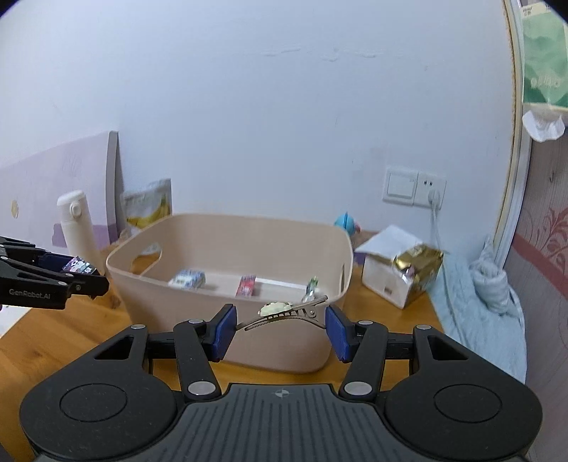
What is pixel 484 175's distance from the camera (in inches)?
22.02

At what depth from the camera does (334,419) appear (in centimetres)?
4.7

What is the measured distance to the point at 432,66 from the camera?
0.47m

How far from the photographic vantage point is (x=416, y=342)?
77mm

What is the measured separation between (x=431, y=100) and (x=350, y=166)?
28.7 cm

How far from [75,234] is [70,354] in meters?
0.22

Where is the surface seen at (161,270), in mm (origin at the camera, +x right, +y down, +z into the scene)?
(-203, 36, 413)

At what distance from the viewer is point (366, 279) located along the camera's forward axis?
449mm

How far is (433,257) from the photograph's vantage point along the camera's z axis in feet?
1.39

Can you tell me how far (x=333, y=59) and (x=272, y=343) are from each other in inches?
24.49

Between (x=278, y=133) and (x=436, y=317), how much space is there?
536 millimetres

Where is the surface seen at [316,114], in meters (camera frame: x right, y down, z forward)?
(0.084, -0.328, 0.580)

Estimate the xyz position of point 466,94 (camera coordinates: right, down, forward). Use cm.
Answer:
(48.0, -40.3, 47.5)

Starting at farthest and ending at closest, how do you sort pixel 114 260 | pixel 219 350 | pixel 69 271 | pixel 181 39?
pixel 181 39 > pixel 114 260 > pixel 69 271 > pixel 219 350

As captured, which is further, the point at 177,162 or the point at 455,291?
the point at 177,162

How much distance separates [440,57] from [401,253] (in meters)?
0.53

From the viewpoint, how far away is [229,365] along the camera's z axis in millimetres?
295

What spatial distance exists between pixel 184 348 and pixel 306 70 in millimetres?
656

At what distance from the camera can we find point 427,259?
413 millimetres

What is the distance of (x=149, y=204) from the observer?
0.51m

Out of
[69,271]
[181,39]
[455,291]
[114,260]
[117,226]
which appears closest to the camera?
[69,271]

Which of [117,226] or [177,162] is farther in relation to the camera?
[117,226]

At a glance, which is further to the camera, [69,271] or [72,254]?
[72,254]
